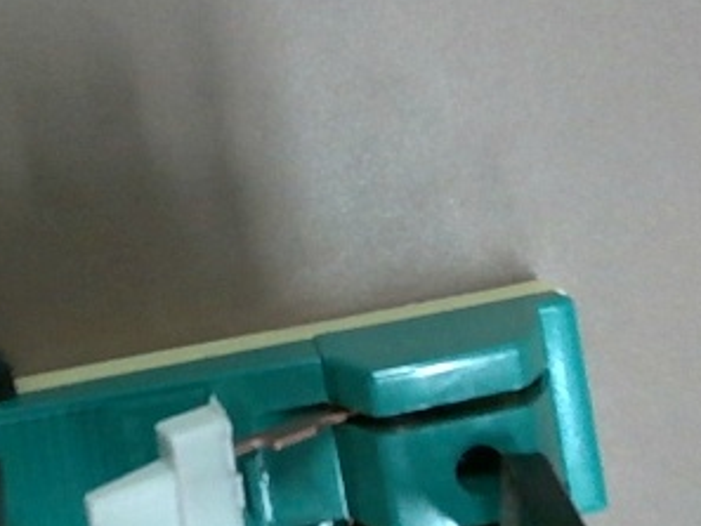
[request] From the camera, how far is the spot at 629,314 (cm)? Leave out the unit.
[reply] 21.1
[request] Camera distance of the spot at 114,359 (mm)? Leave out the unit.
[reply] 197
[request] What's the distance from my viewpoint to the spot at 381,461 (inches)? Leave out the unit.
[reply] 6.3
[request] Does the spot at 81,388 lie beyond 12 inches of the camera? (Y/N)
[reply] N
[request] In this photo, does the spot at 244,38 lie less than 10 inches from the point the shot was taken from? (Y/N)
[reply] Y
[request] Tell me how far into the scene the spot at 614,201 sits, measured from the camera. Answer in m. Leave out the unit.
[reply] 0.208
